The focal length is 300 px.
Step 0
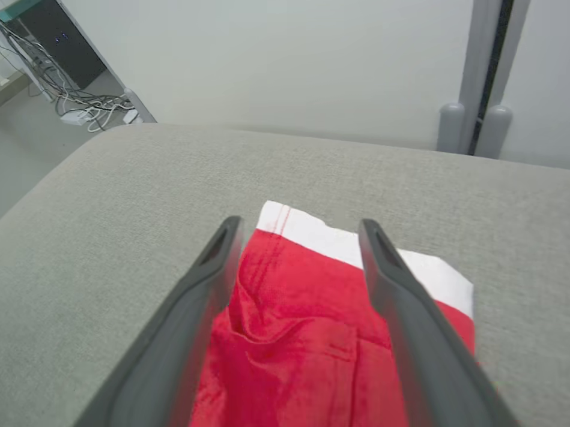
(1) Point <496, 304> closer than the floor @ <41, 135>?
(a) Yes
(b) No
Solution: (a)
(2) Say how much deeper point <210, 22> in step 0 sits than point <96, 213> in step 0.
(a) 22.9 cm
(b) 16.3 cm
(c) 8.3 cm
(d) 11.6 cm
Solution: (a)
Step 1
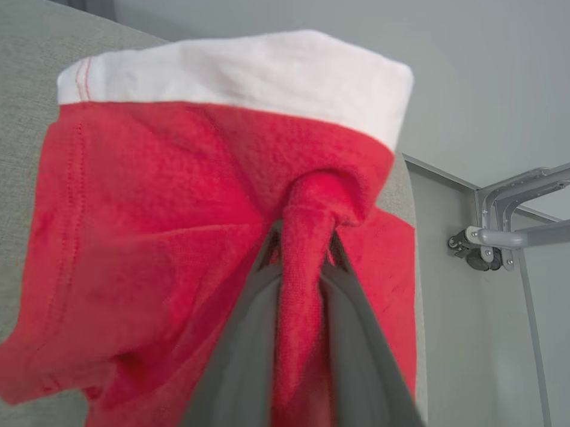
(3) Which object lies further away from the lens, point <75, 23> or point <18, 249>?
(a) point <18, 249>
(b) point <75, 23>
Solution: (b)
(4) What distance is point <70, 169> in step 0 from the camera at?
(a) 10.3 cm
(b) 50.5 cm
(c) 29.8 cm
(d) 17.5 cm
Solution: (b)
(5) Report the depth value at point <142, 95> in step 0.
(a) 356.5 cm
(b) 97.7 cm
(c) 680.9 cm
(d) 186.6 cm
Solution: (b)
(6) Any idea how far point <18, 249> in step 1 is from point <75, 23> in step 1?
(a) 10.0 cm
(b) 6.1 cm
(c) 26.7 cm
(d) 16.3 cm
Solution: (d)
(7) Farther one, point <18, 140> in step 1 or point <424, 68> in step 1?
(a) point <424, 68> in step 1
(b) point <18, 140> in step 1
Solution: (a)
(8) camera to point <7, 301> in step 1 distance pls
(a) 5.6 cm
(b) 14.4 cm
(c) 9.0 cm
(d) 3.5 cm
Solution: (b)
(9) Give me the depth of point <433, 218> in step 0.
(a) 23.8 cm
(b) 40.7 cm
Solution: (a)
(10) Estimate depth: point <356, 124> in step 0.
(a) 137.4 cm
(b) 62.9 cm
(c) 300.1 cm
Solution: (b)
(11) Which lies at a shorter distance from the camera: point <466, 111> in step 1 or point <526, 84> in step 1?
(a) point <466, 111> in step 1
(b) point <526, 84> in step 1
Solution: (b)
